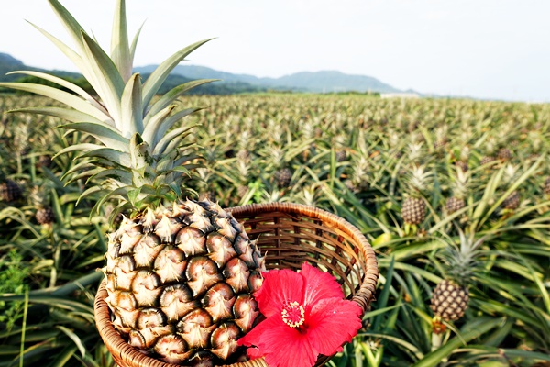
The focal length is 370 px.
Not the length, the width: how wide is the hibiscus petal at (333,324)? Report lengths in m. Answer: roughly 0.048 m
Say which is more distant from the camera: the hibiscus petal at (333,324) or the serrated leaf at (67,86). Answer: The serrated leaf, I'd say.
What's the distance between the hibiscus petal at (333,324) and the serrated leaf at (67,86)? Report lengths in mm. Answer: Approximately 327 mm.
